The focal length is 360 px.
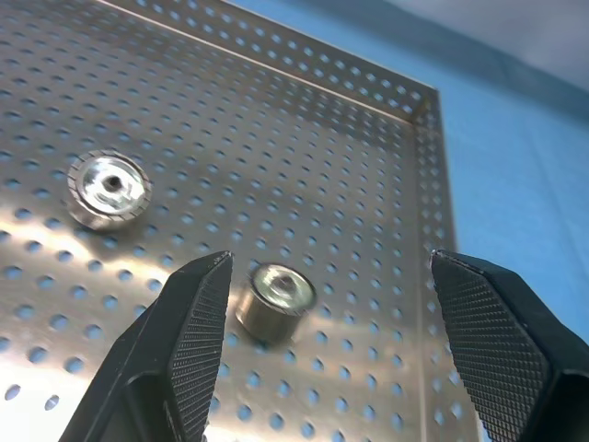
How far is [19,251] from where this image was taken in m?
0.184

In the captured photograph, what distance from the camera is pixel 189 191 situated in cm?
24.4

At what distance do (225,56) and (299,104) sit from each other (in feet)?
0.280

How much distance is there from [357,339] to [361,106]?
24.8 centimetres

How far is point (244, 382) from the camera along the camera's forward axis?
18.1 cm

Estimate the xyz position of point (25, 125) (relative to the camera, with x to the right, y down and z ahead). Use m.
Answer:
(-0.167, -0.059, 0.230)

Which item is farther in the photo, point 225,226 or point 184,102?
point 184,102

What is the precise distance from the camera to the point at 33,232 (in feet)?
0.631

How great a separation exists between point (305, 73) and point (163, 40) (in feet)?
0.443

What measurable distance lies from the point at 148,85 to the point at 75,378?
226 mm

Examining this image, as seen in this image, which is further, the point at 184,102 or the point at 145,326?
the point at 184,102

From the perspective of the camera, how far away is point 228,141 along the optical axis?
287 mm

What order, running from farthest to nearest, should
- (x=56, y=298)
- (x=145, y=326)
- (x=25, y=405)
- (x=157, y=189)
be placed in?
(x=157, y=189), (x=56, y=298), (x=25, y=405), (x=145, y=326)

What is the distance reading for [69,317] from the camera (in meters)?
0.175

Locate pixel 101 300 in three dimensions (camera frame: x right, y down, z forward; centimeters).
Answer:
(-9.4, 4.1, 18.3)

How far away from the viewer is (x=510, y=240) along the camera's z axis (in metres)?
0.349

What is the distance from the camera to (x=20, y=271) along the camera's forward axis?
179 millimetres

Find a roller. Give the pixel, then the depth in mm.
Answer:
(274, 296), 186 mm
